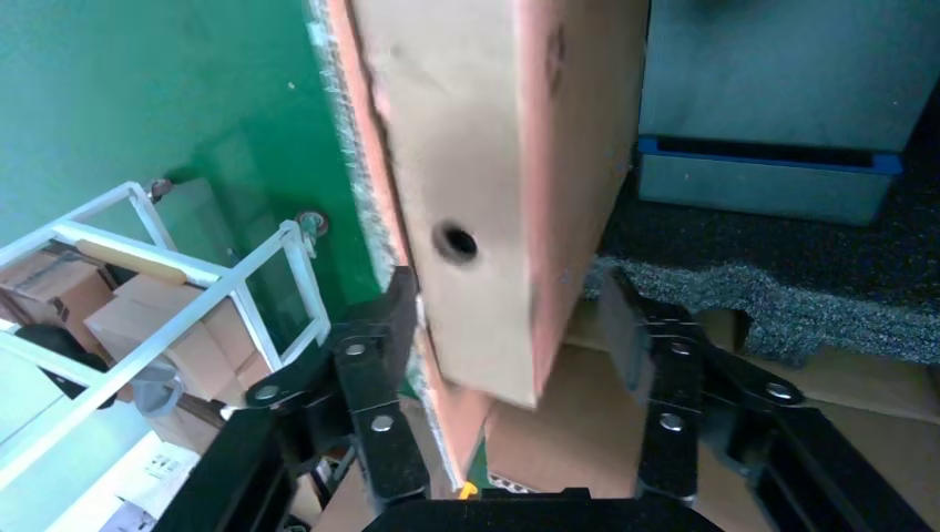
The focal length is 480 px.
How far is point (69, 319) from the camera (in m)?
1.28
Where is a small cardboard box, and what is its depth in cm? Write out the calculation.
Location: (53, 285)
Edge pixels: (42, 322), (77, 254)
Size in the image = sqrt((77 - 42)^2 + (322 - 254)^2) = 76 px
True size: about 20.7 cm
Distance from the camera = focal length * true size / size in the image = 480 * 20.7 / 76 = 130.7 cm
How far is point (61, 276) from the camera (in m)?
1.32
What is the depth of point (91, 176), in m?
2.05
